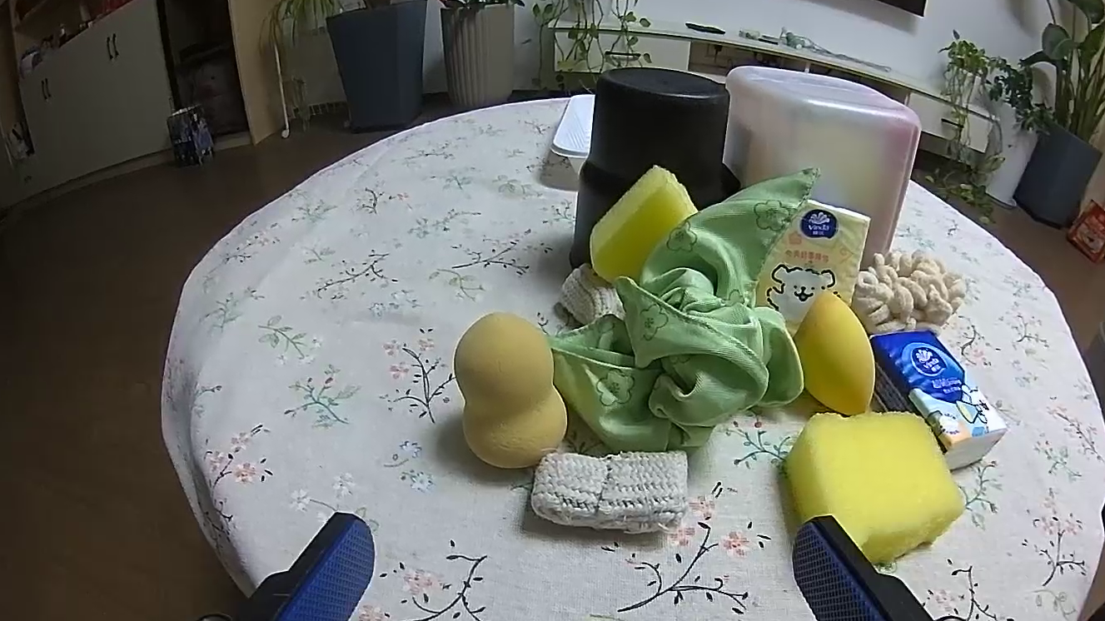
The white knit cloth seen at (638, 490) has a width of 2.5 cm.
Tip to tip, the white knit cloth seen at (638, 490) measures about 5.2 cm.
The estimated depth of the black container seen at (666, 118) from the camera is 21.5 cm.
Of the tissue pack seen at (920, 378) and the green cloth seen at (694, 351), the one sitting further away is the tissue pack.
